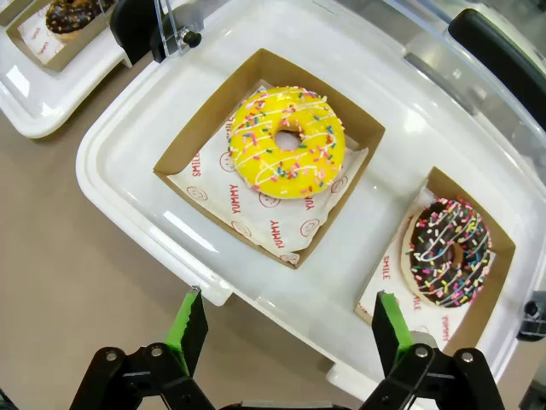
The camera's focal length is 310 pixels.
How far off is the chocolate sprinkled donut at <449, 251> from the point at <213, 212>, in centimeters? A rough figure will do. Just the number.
20
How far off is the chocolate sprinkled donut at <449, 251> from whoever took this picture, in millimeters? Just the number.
225
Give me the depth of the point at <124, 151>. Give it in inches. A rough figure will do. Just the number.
10
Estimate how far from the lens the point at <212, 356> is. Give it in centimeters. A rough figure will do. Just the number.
23
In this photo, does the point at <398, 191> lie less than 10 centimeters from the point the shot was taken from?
no
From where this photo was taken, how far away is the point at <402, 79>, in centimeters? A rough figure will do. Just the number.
29
